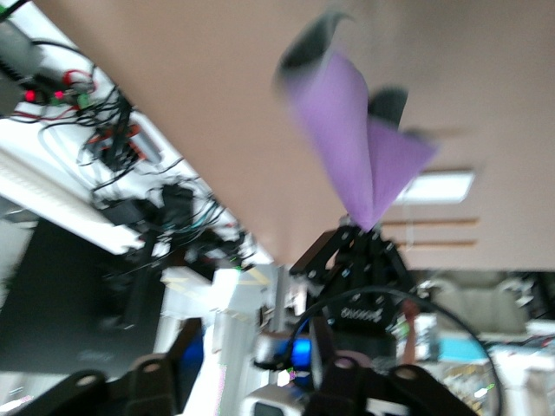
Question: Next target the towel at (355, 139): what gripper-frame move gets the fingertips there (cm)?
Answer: Right: 7.6 centimetres; up: 10.4 centimetres; forward: 13.1 centimetres

